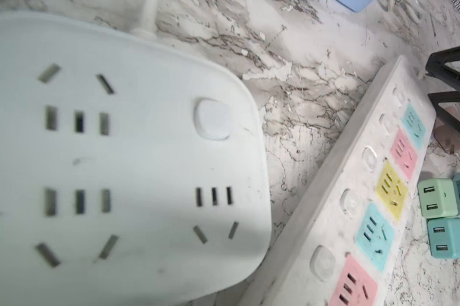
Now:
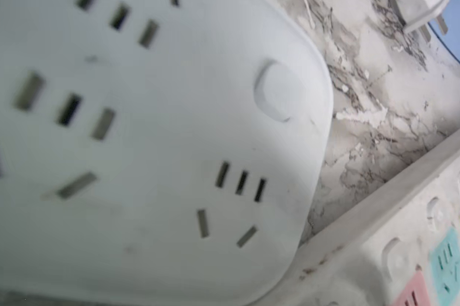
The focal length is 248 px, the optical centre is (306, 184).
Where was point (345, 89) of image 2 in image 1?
[245, 53]
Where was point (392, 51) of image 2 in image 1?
[282, 11]
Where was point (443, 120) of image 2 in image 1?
[349, 63]
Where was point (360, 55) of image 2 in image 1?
[251, 20]
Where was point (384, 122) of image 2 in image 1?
[292, 75]
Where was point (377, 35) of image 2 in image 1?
[263, 0]
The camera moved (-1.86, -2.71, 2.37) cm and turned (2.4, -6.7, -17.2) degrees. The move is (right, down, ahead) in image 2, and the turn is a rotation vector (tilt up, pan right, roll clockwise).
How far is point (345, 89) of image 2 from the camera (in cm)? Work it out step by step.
Match in image 1: (245, 53)
Lens distortion: small, but non-square pixels can throw off triangulation
Estimated depth ≈ 14.1 cm
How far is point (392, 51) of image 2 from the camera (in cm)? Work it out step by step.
Match in image 1: (282, 11)
Lens distortion: small, but non-square pixels can throw off triangulation
Estimated depth ≈ 16.8 cm
